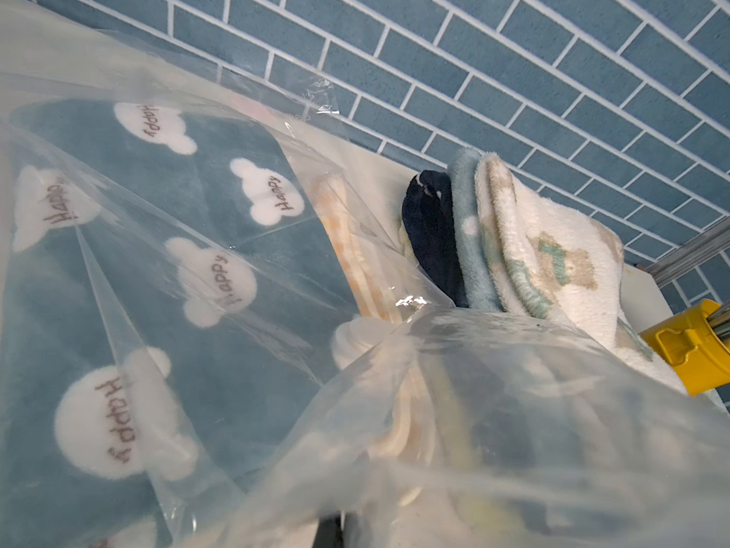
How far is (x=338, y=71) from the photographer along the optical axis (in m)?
0.496

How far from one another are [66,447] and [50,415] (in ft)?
0.059

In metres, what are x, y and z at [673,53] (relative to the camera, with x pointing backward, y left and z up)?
(-0.497, -0.374, 0.248)

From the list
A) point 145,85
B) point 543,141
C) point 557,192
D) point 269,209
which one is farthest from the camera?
point 557,192

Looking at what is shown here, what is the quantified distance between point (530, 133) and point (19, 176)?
586mm

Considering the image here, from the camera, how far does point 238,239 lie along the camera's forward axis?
26.8 cm

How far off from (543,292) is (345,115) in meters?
0.361

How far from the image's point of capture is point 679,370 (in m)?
0.438

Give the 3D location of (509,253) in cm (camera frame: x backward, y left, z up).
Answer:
(-32.1, -12.3, 1.4)

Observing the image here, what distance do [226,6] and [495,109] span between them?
0.361m

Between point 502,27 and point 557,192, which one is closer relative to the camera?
point 502,27

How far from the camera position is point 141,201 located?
0.821 ft

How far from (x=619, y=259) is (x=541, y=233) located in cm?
11.7

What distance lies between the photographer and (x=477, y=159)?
0.386m

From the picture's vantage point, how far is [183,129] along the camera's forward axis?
0.298 meters

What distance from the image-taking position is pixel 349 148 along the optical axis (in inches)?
20.26

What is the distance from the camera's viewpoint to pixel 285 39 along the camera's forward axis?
46.7 cm

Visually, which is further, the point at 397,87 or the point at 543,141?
the point at 543,141

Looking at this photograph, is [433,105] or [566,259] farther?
[433,105]

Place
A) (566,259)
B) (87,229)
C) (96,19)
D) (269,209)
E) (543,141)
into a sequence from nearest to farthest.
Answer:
(87,229), (269,209), (566,259), (96,19), (543,141)

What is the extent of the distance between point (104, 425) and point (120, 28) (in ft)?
1.552

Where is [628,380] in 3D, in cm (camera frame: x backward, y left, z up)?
(-29.4, -20.8, -8.1)

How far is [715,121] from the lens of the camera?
56.2cm
